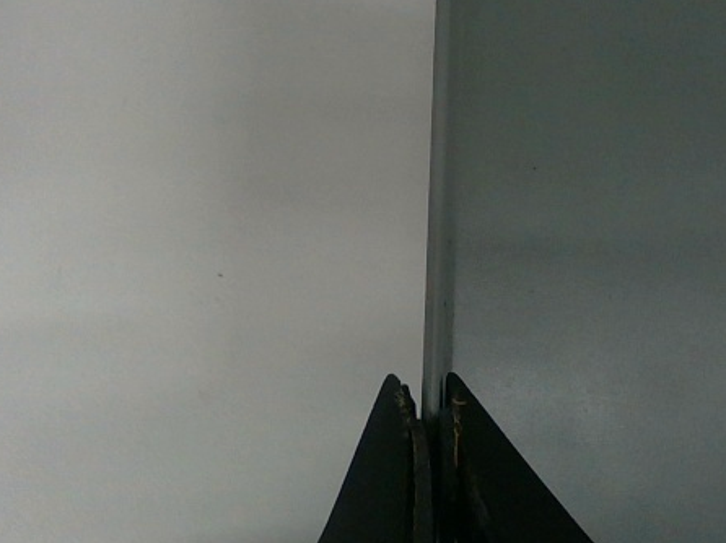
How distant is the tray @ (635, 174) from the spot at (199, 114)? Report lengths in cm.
19.7 cm
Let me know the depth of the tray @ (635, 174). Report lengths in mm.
It's about 117 mm away.
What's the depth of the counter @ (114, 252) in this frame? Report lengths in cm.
That's 24.6 cm.
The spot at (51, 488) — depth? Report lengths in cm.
Somewhere near 22.0 cm.
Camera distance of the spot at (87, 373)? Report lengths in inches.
The camera is 9.1 in from the spot at (87, 373).
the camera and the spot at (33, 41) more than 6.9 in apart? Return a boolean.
true
